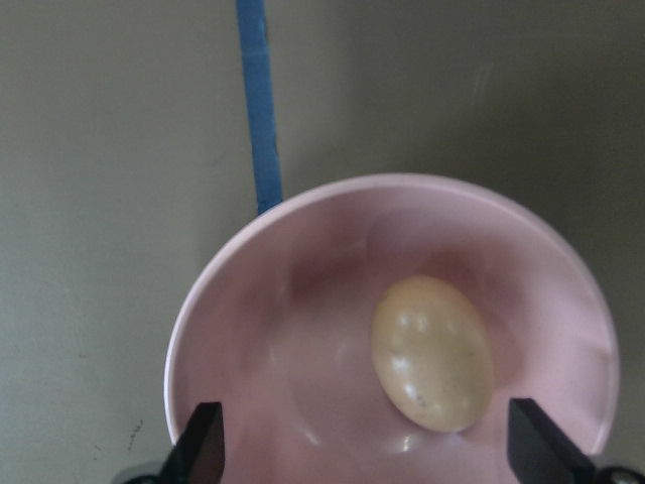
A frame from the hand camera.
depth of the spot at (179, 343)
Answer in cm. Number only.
13.5

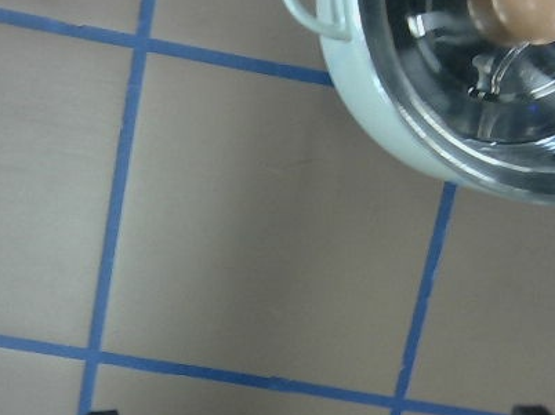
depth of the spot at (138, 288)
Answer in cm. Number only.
47.0

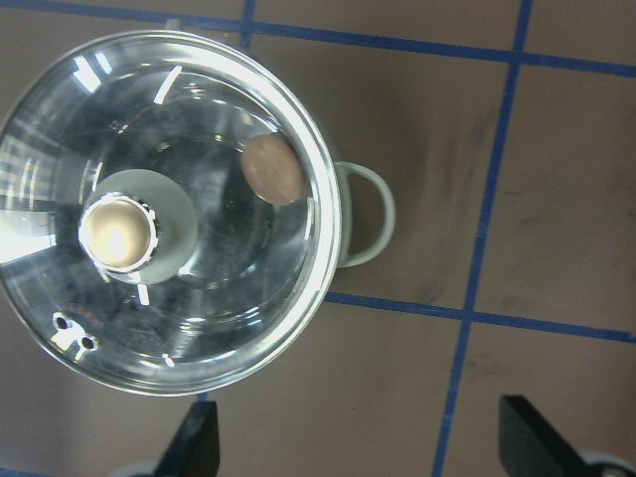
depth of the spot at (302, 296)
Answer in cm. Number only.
30.8

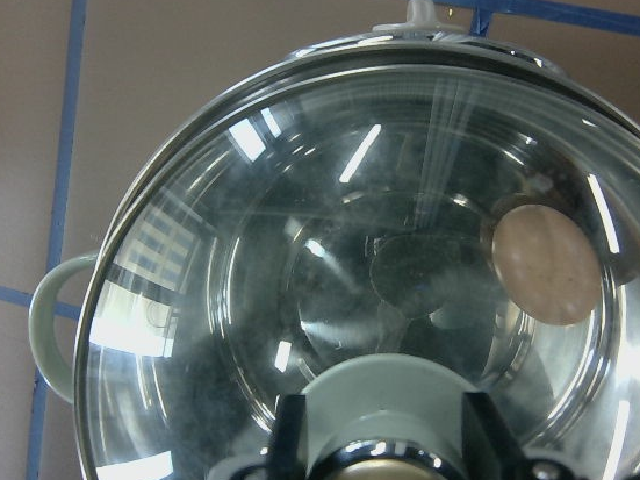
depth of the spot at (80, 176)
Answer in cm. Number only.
35.6

